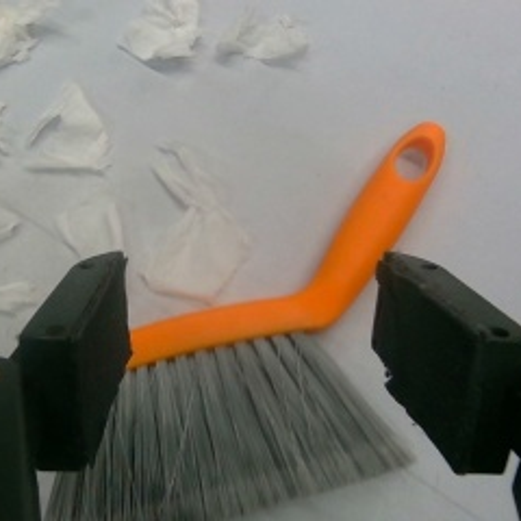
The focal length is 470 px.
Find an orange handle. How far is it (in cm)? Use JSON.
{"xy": [307, 309], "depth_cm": 19.0}
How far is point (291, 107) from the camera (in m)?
0.240
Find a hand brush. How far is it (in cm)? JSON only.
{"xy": [244, 428], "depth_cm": 18.0}
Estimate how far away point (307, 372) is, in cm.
18.5
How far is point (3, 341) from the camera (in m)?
0.214
